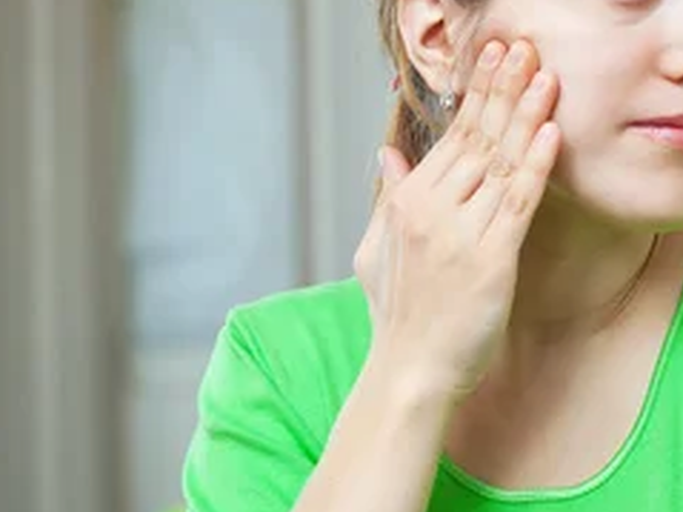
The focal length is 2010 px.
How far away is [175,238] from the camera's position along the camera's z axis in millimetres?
4224

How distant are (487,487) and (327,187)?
2022mm

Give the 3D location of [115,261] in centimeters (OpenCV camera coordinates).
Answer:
(-46, 1, 417)

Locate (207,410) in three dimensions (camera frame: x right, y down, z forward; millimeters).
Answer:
(-76, 88, 1156)

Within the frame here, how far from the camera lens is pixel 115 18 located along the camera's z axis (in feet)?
13.8

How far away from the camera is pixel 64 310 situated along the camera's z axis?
404cm

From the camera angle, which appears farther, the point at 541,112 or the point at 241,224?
the point at 241,224

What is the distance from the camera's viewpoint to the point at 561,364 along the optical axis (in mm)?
1147

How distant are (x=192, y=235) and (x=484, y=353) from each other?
326cm

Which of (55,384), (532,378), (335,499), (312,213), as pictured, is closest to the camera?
(335,499)

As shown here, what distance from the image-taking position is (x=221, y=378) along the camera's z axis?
3.82 feet

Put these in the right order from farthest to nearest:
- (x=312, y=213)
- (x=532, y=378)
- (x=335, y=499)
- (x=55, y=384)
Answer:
(x=55, y=384) > (x=312, y=213) > (x=532, y=378) > (x=335, y=499)

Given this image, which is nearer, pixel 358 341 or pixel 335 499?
pixel 335 499

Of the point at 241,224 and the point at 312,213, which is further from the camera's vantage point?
the point at 241,224

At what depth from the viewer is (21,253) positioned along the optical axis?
4021 millimetres

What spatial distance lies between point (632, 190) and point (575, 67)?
0.24ft

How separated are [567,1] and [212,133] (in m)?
3.19

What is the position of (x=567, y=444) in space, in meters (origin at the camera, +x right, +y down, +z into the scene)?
(0.12, 0.10, 1.10)

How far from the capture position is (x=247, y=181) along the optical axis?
420cm

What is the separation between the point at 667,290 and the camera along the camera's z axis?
1142 millimetres

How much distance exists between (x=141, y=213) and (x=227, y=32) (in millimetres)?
432

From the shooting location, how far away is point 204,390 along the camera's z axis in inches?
46.6

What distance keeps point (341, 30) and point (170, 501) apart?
4.74 feet
